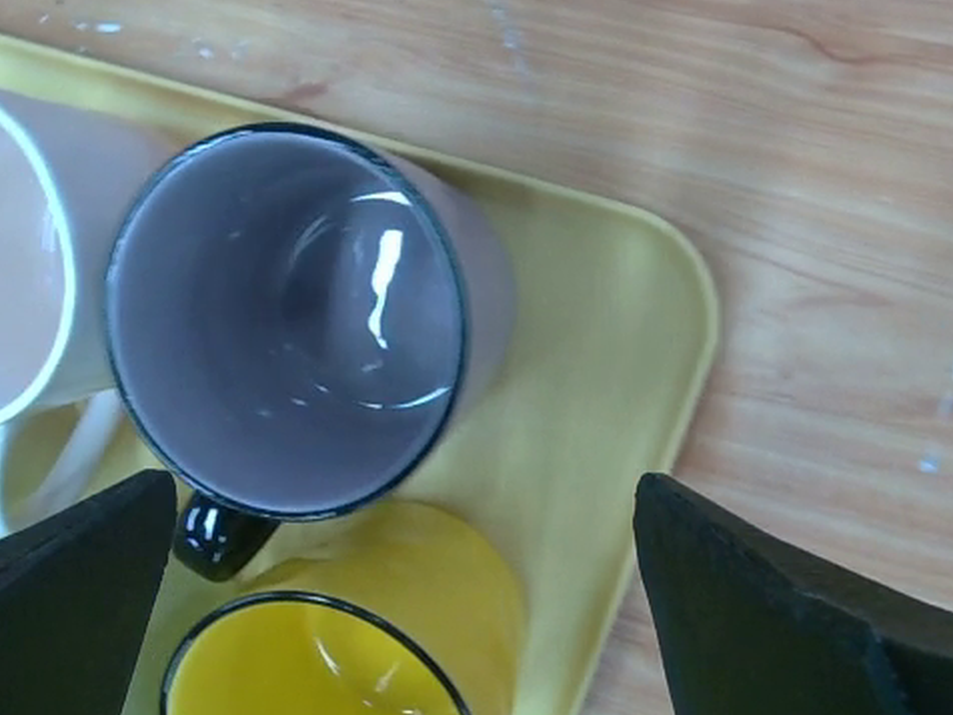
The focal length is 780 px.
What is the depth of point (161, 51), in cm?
26.1
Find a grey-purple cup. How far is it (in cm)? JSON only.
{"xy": [313, 297], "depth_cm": 24.8}
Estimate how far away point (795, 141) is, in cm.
21.8
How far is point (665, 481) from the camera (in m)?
0.139
